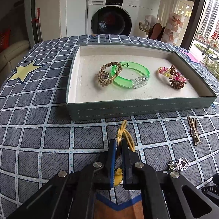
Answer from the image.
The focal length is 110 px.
What distance is there between the surface at [77, 51] and the surface at [157, 123]?
[1] 228mm
[2] 54mm
[3] 111mm
[4] 26mm

1

What's the camera's distance to the surface at [115, 76]?
[1] 480mm
[2] 302mm
[3] 190mm
[4] 119mm

3

How far into the scene is the surface at [149, 110], counting from the camera?
[1] 159mm
[2] 241mm

1

Estimate the distance from the camera to the surface at [77, 51].
[1] 235mm
[2] 403mm

1

Are the camera and the surface at [168, 53] less than 500mm apart?
[1] No
[2] Yes

2

What's the range from the camera to the surface at [82, 77]?
[1] 45mm
[2] 21mm
[3] 99mm
[4] 216mm

4

Depth of the surface at [157, 123] from the viewer?
[1] 156mm
[2] 83mm
[3] 44mm

1

